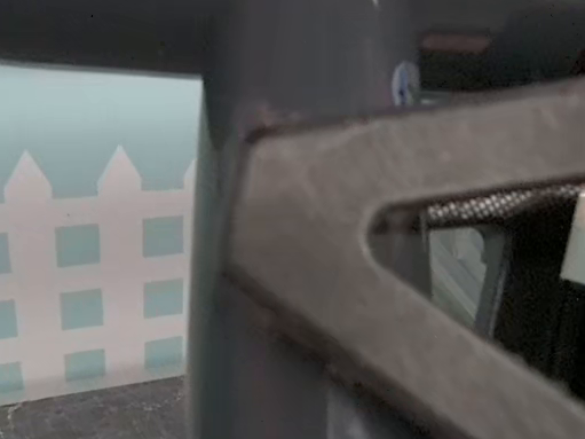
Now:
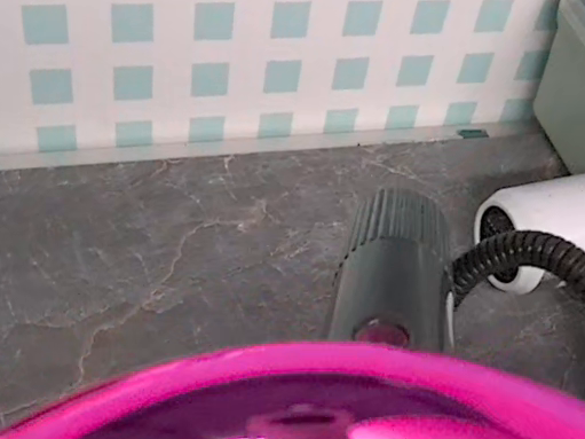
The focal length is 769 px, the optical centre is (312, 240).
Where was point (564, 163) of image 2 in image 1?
hidden
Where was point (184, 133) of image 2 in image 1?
out of view
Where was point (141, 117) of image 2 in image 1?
out of view
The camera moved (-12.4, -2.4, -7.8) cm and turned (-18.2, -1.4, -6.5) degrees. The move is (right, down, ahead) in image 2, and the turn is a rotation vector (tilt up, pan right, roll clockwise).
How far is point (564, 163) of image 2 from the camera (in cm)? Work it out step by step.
Same point in image 1: hidden, so can't triangulate
Depth by eye ~ 66.2 cm
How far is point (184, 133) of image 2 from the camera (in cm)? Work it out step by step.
Same point in image 1: out of view, so can't triangulate
Depth by eye ~ 63.8 cm
